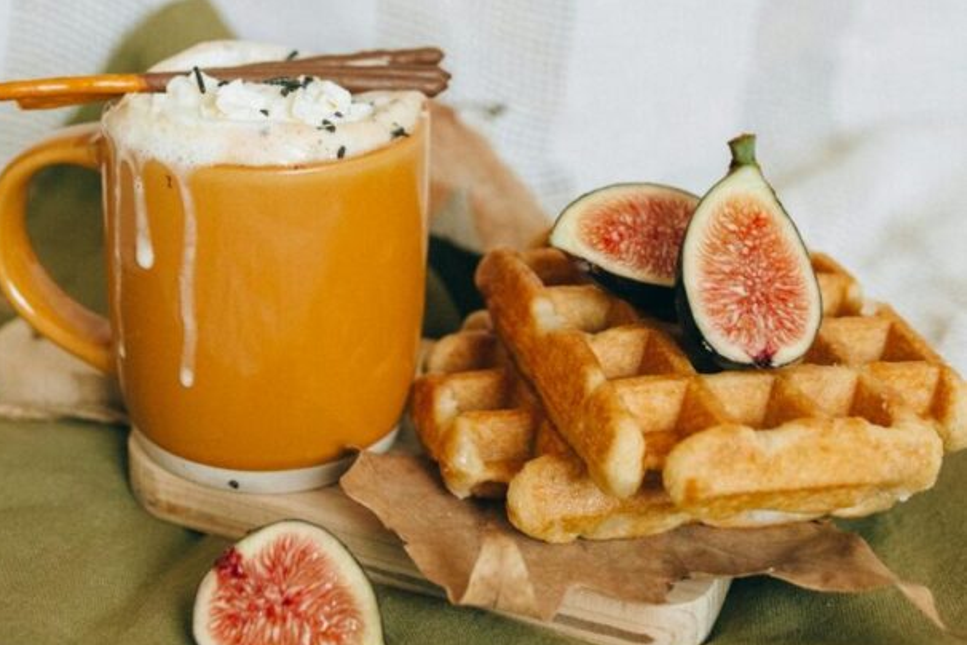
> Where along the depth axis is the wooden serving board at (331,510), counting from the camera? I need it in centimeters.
Approx. 61.8 centimetres
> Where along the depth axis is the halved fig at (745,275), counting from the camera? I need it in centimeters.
Approx. 61.2 centimetres
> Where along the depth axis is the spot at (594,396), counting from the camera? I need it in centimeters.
Approx. 57.9 centimetres
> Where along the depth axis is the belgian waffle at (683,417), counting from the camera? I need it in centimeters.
Approx. 58.9 centimetres
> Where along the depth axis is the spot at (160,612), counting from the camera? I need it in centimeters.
Approx. 58.3 centimetres
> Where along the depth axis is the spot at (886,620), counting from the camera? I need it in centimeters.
Approx. 57.5 centimetres
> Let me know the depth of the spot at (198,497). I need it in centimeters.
Approx. 63.0 centimetres
